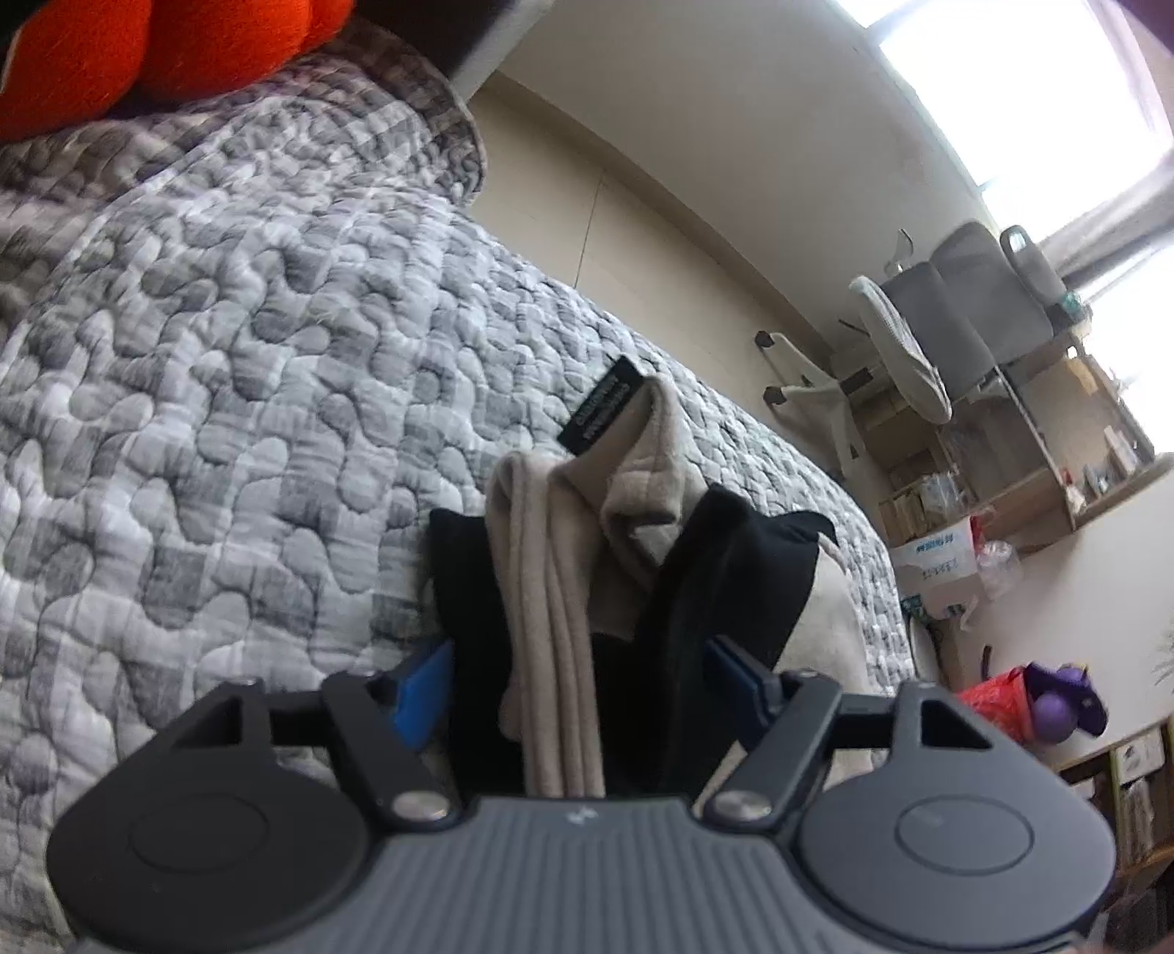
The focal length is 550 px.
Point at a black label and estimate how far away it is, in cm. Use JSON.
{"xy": [621, 382], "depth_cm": 17.4}
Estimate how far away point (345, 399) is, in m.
0.169
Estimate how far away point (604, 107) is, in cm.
150.0
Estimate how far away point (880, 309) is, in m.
1.273
